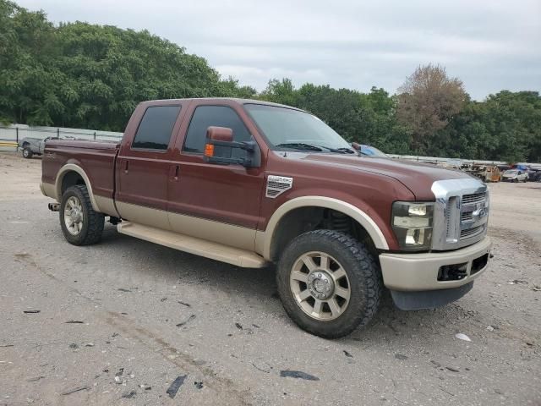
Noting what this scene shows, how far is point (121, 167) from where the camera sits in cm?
555

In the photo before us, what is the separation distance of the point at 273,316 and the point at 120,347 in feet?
4.46

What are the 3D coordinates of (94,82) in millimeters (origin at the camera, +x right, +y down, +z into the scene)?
(-12123, -8286, 32688)

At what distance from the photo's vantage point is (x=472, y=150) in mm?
58719

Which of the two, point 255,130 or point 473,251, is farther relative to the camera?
point 255,130

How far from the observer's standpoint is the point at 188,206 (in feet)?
15.7

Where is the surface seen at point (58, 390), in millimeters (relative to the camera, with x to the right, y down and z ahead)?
(-1292, 1143, 2900)

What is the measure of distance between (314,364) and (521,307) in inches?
108

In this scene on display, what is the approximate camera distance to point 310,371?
3283 mm

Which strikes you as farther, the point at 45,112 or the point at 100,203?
the point at 45,112

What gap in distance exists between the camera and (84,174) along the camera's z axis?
6.11m

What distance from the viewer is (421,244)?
3477 mm

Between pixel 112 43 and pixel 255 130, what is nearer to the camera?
pixel 255 130

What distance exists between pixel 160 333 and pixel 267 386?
1.11 metres

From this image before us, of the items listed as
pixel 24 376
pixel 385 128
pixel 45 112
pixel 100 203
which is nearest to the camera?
pixel 24 376

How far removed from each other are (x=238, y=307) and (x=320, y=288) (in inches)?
38.4

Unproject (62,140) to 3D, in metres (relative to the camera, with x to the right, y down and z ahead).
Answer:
(-2.93, -0.88, 6.72)

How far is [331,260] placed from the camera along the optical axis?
12.4 feet

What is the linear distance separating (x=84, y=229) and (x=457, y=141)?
192 ft

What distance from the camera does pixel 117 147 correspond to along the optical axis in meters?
5.72

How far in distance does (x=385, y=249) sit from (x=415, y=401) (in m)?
1.04

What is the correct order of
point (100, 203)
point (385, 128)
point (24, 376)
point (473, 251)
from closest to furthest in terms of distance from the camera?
point (24, 376)
point (473, 251)
point (100, 203)
point (385, 128)

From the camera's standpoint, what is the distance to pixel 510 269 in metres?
6.57
